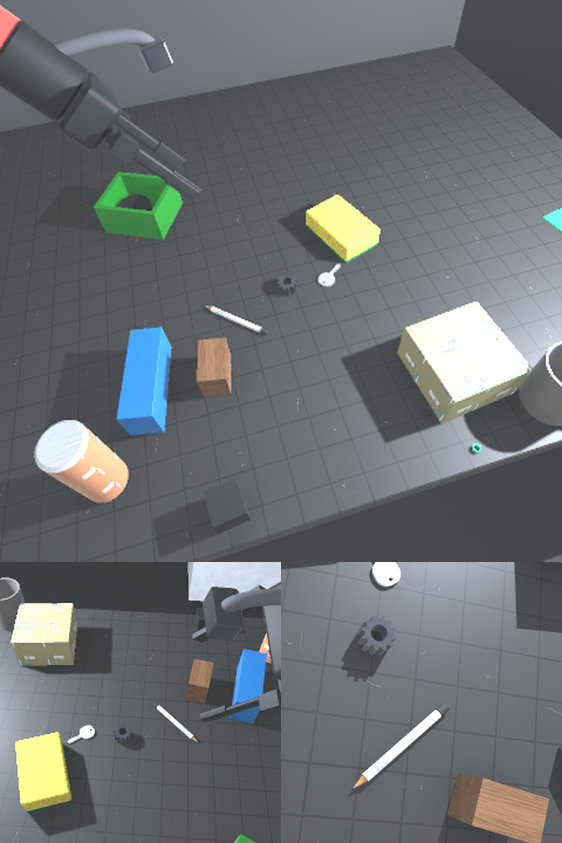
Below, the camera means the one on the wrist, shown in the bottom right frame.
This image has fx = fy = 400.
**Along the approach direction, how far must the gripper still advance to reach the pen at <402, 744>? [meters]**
0.186 m

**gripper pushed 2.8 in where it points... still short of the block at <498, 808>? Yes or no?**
Yes

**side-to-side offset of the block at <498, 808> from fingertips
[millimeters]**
Right 87 mm

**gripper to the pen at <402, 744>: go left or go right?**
Right

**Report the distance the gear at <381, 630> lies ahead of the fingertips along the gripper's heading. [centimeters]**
24.3 cm

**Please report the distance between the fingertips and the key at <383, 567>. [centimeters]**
28.6 cm

